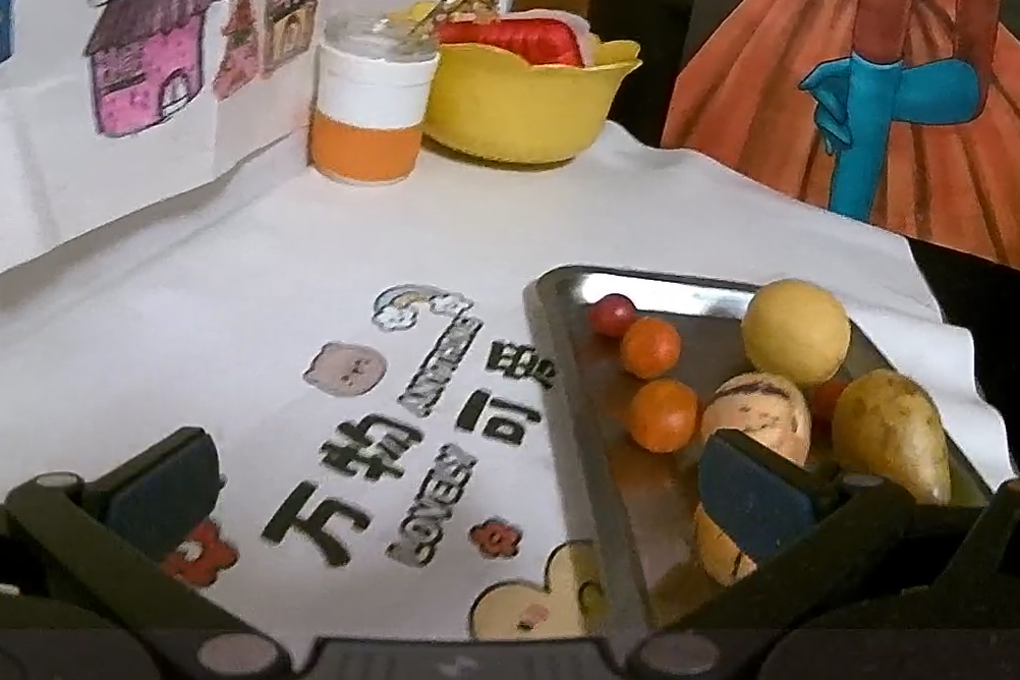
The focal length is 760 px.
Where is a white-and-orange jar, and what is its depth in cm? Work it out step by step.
Position in the image: (370, 112)
Edges: (363, 183), (383, 17)
Size in pixels = √((383 - 363)² + (183 - 17)²) = 167 px
Real size ≈ 11.9 cm
Distance = focal length × real size / size in pixels = 760 × 11.9 / 167 = 54.2 cm
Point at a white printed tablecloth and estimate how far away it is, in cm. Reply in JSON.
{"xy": [270, 321], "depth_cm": 35.6}
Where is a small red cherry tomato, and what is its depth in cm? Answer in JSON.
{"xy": [611, 313], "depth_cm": 38.8}
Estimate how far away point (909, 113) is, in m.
0.842
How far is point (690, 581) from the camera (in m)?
0.245
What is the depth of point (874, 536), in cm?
7.8
